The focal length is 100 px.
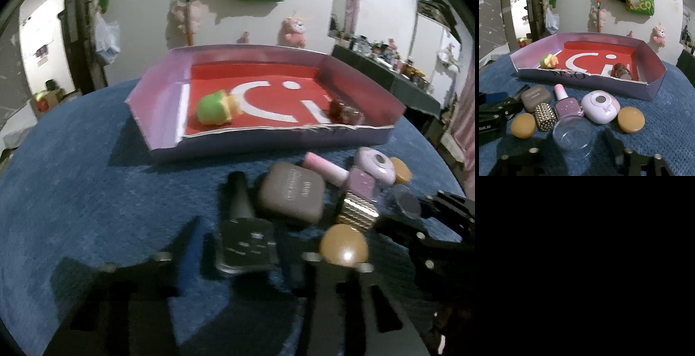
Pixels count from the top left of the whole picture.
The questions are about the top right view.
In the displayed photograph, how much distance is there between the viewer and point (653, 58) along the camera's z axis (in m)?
0.184

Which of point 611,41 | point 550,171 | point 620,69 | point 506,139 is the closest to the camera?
point 550,171

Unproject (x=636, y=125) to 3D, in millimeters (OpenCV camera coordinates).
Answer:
(62, 43, 111)

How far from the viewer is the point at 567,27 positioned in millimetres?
1282

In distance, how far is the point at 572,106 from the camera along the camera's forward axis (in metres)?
0.132

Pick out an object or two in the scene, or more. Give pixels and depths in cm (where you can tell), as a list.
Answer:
- gold studded cylinder (545, 117): 11.4 cm
- pink polish bottle (566, 105): 13.4 cm
- lilac compact (600, 105): 12.6 cm
- shallow cardboard tray (653, 89): 14.5 cm
- green toy (548, 61): 23.4 cm
- clear plastic cup (573, 136)

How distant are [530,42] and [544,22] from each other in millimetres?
3493

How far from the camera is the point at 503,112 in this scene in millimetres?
110

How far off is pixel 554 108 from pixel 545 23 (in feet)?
3.333

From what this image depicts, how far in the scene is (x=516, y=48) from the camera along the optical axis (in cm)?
193.7

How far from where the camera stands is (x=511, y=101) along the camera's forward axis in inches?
5.28

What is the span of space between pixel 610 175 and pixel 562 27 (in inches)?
63.35

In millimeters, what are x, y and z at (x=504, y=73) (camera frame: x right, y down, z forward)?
(-283, -65, 276)

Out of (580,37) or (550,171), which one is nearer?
(550,171)

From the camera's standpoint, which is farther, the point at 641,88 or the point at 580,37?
the point at 580,37

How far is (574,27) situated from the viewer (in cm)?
126.2

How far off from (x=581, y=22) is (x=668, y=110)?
140.6 cm

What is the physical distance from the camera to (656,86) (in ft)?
0.461
